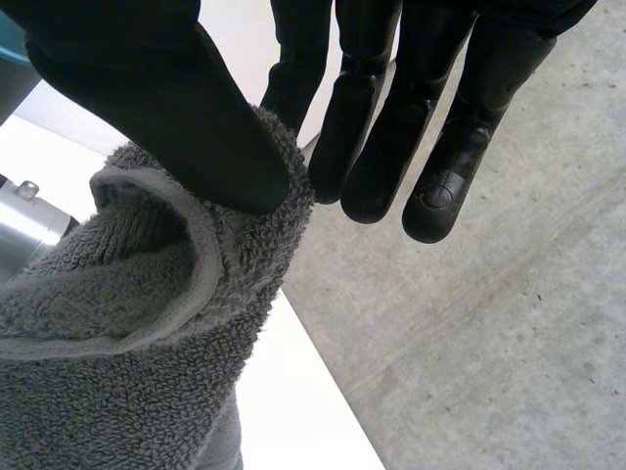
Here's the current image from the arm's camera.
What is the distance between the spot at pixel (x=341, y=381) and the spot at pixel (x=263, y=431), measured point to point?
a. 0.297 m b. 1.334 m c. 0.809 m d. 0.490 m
a. 0.297 m
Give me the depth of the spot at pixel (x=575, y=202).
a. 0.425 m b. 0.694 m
b. 0.694 m
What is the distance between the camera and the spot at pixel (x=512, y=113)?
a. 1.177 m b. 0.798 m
b. 0.798 m
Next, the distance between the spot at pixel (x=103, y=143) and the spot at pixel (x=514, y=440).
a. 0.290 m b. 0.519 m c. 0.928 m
c. 0.928 m
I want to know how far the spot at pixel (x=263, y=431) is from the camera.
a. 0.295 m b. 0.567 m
b. 0.567 m
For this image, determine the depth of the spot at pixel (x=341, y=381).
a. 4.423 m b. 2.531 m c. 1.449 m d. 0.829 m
d. 0.829 m
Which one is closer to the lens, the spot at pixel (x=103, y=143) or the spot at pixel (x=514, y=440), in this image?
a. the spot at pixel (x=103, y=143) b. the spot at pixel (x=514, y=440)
b. the spot at pixel (x=514, y=440)
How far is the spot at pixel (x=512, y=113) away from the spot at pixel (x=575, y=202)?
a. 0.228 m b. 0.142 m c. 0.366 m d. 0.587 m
a. 0.228 m
